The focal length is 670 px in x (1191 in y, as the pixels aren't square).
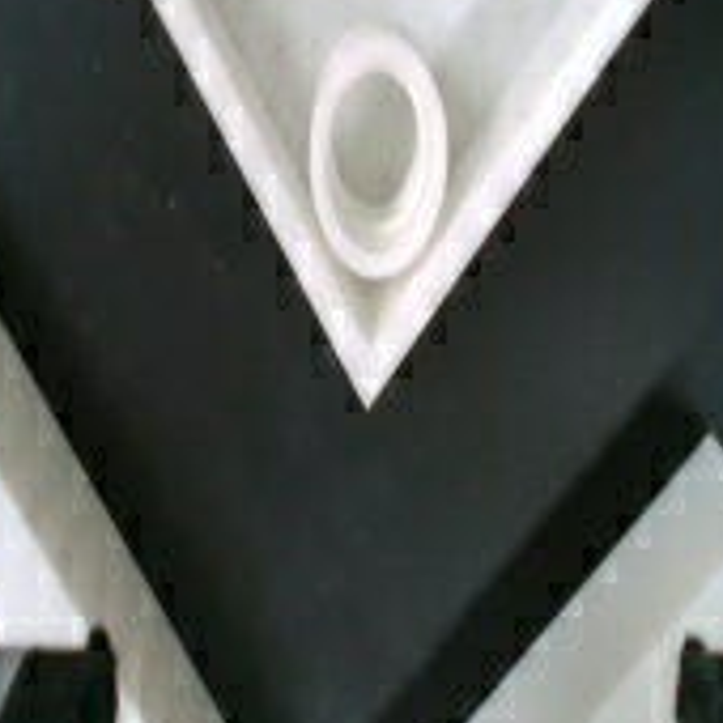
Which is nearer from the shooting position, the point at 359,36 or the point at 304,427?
the point at 359,36

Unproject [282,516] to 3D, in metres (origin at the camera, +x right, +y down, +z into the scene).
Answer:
(-0.024, 0.026, 0.202)

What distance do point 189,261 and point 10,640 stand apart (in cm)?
7.2

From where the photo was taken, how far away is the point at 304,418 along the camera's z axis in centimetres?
19.6

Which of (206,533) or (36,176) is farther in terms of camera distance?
(206,533)

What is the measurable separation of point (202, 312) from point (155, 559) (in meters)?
0.05

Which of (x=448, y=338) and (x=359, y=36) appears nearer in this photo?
(x=359, y=36)

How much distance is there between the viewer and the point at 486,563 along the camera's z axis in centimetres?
20.8

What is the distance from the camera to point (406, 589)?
0.21 meters

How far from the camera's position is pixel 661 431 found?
203 mm

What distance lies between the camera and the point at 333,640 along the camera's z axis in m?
0.21

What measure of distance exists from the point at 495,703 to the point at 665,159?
104mm

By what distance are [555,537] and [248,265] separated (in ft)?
0.34

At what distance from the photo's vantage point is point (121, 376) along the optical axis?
0.19 metres

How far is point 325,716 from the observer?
0.21 metres

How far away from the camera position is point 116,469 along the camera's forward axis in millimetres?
197

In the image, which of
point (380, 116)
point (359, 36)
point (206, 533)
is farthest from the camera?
point (206, 533)

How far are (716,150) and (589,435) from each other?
5.7 cm

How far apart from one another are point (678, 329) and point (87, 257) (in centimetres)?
16.9

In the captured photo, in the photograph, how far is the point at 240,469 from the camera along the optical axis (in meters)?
0.20

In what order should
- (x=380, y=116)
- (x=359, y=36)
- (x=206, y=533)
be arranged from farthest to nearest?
1. (x=206, y=533)
2. (x=380, y=116)
3. (x=359, y=36)

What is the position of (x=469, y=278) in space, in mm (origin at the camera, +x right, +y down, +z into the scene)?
(31, -13, 191)

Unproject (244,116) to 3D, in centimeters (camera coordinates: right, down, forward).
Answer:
(-2.7, -3.1, 15.1)
